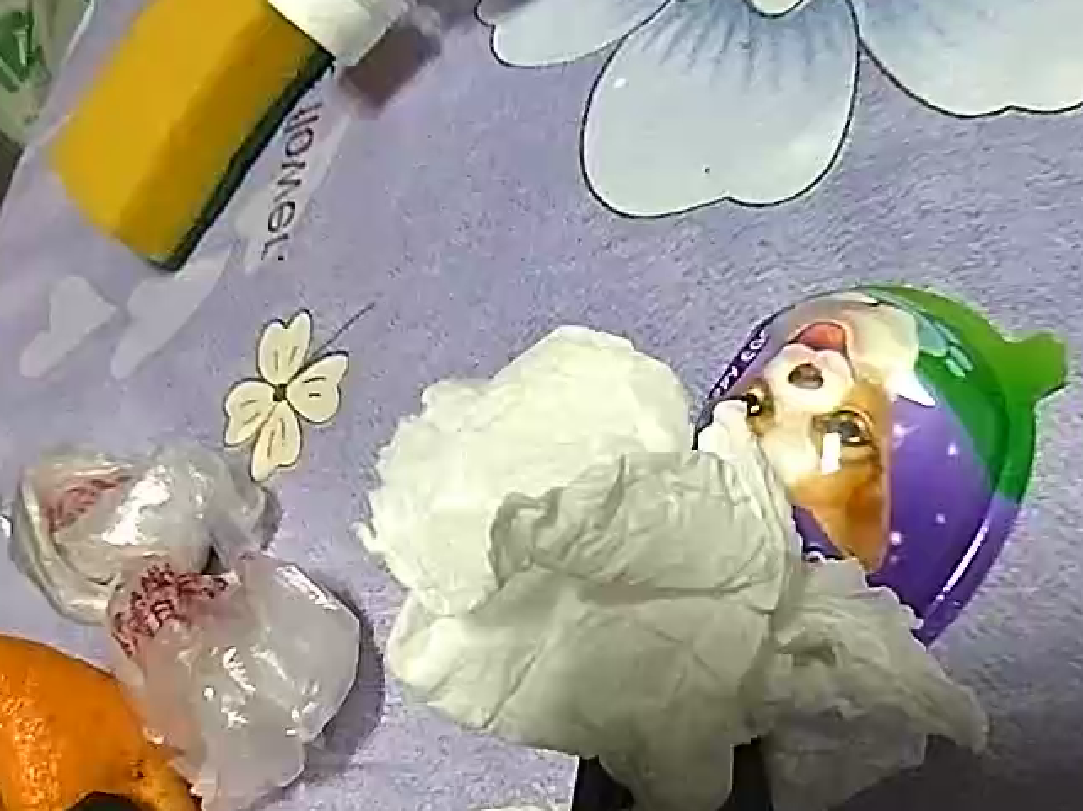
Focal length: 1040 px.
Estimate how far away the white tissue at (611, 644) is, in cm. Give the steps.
Actual size ≈ 3.8 cm
Edge pixels: (501, 736), (787, 499)
Size in pixels = √((787 - 501)² + (736 - 499)²) = 371 px
Distance from the camera = focal length × actual size / size in pixels = 1040 × 3.8 / 371 = 10.7 cm
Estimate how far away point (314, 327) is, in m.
0.23
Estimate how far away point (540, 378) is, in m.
0.10
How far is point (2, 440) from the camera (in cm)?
29.4
